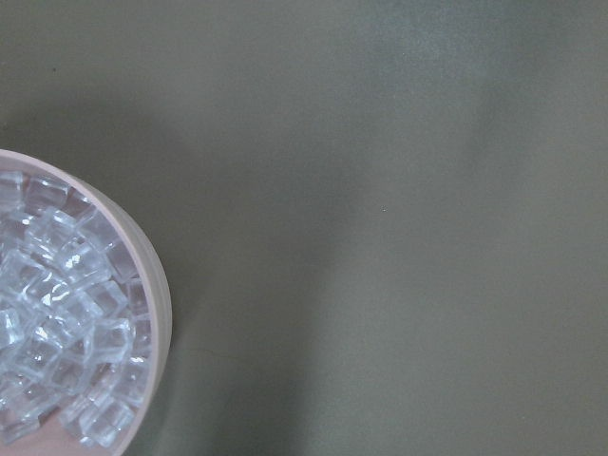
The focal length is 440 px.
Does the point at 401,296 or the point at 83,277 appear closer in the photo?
the point at 83,277

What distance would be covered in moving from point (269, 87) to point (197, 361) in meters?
0.207

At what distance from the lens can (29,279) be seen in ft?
0.889

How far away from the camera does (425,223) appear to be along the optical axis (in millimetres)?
310

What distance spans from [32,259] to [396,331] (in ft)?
0.800

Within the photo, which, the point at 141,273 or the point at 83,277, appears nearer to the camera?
the point at 141,273

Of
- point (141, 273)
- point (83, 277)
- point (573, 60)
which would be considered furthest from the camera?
point (573, 60)

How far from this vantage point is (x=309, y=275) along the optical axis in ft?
1.042

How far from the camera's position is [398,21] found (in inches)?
12.06

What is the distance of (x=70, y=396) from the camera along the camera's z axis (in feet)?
0.918

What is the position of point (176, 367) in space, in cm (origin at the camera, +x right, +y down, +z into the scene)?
(-9.6, 10.5, 32.8)

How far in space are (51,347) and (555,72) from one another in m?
0.375

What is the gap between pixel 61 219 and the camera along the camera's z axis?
27.0 cm

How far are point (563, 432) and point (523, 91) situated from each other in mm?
240

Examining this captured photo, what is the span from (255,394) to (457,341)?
0.151m

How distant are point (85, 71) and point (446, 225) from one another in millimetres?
287

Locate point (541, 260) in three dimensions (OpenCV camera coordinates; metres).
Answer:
(0.164, 0.024, 0.304)

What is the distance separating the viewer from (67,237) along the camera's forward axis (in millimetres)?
268

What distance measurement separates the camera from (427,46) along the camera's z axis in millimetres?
305

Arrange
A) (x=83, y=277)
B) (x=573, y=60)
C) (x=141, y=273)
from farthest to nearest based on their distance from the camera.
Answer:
(x=573, y=60)
(x=83, y=277)
(x=141, y=273)

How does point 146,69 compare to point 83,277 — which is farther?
point 146,69

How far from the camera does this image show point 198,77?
319mm

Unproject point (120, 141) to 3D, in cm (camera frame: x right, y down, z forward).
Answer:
(-13.7, -6.3, 32.5)
